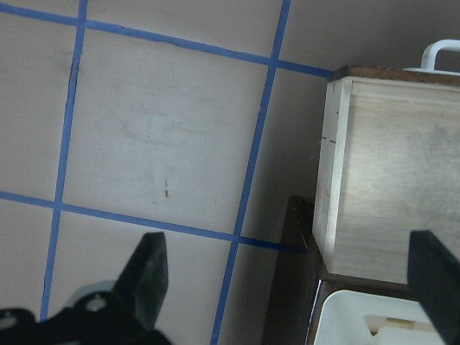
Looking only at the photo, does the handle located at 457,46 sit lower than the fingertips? no
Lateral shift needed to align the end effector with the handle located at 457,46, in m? right: 0.161
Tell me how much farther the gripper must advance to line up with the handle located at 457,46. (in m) 0.223
